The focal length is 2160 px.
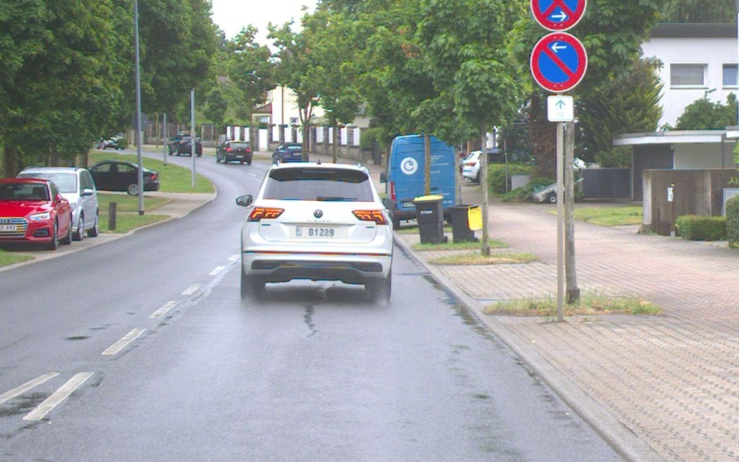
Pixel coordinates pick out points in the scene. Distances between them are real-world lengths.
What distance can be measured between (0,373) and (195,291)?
8868mm

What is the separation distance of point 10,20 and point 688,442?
106 feet

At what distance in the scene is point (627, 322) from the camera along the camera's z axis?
2039 cm

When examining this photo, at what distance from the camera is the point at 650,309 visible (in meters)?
22.1

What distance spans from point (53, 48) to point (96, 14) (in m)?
1.61

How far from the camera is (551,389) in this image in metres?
14.8

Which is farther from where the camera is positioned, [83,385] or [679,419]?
[83,385]

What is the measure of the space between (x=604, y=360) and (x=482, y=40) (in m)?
20.7

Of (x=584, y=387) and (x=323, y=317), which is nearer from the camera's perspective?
(x=584, y=387)

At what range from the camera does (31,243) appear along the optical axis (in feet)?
120

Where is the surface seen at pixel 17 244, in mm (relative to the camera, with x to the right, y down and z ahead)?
(-5990, 223, 37087)

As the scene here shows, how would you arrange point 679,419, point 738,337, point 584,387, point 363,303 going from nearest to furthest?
point 679,419, point 584,387, point 738,337, point 363,303

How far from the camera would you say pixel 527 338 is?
753 inches

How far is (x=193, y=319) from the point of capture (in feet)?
69.4

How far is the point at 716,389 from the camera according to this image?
1422 centimetres

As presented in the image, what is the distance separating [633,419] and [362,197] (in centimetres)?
1229

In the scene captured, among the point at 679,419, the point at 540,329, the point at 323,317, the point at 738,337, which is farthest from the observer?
the point at 323,317

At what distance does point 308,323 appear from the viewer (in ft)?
67.7

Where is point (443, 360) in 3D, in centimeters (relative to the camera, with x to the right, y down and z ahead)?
(59, 102, 1712)

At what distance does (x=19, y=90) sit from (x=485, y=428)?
3206cm

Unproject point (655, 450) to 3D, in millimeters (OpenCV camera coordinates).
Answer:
(1513, 1154, 11402)

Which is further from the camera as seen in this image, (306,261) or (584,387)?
(306,261)

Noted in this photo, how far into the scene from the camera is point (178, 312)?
2206 cm
